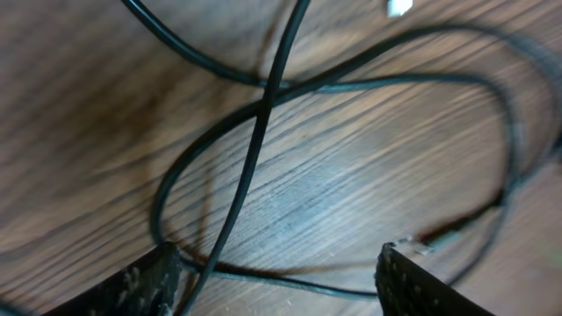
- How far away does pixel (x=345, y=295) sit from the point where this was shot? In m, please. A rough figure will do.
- 0.19 m
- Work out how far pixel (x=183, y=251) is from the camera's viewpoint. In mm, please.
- 150 mm
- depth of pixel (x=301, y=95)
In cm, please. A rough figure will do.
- 13 cm
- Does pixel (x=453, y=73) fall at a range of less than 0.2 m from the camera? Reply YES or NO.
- YES
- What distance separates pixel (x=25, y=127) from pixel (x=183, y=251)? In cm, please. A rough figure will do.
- 9 cm
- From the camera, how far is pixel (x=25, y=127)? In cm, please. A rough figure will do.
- 11 cm
